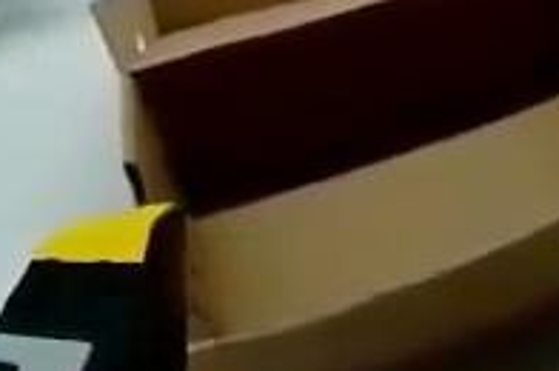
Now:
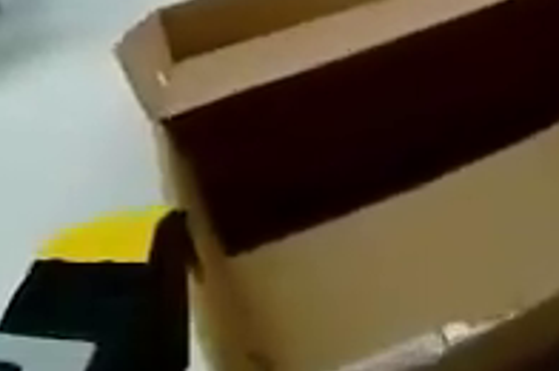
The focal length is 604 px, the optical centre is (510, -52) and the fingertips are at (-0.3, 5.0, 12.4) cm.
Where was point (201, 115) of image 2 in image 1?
[168, 70]
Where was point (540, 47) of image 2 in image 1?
[511, 26]
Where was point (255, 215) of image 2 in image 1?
[222, 178]
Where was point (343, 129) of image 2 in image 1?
[310, 95]
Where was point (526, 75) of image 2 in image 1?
[497, 55]
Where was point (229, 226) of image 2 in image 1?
[193, 187]
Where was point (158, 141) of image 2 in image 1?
[125, 95]
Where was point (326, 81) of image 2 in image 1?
[295, 44]
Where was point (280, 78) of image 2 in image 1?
[250, 38]
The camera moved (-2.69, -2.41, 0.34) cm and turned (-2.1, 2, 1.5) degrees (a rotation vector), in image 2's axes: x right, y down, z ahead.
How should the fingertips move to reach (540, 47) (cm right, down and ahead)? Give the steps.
In image 1: (511, 26)
Lens distortion: small
Corrected for the turn = (511, 26) rotated by (2.1, -2, -1.5) degrees = (492, 4)
Shift in x = 492 − 540 = -48 px
Pixels from centre = 492 − 510 = -18 px
Depth = (focal length × move right − pixels from centre × move ahead) ÷ shift = (604 × (-2.69) − (-18) × 0.34) ÷ (-48) = (-1624.76 − (-6.12)) ÷ (-48) = -1618.64 ÷ (-48) = 33.7 cm
Right of the camera = (x − centre x) × depth ÷ focal length = (540 − 510) × 33.7 ÷ 604 = 1.7 cm
Down from the camera = (y − centre y) × depth ÷ focal length = (47 − (-52)) × 33.7 ÷ 604 = 5.5 cm
From the fingertips = (right, down, depth) − fingertips = (1.7, 5.5, 33.7) − (-0.3, 5.0, 12.4) = (2.0, 0.5, 21.3) cm
If I closed now, would that point be between the fingertips? no
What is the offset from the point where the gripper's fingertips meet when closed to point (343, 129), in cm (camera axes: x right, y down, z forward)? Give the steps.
In image 1: (310, 95)
Lens distortion: large, but it has little effect on this depth
Corrected for the turn = (310, 95) rotated by (2.1, -2, -1.5) degrees = (292, 79)
Shift in x = 292 − 343 = -51 px
Pixels from centre = 292 − 510 = -218 px
Depth = (focal length × move right − pixels from centre × move ahead) ÷ shift = (604 × (-2.69) − (-218) × 0.34) ÷ (-51) = (-1624.76 − (-74.12)) ÷ (-51) = -1550.64 ÷ (-51) = 30.4 cm
Right of the camera ≈ -8.9 cm
Down from the camera ≈ 9.7 cm
From the fingertips = (right, down, depth) − fingertips = (-8.9, 9.7, 30.4) − (-0.3, 5.0, 12.4) = (-8.6, 4.7, 18.0) cm
If I closed now, would that point be between the fingertips? no
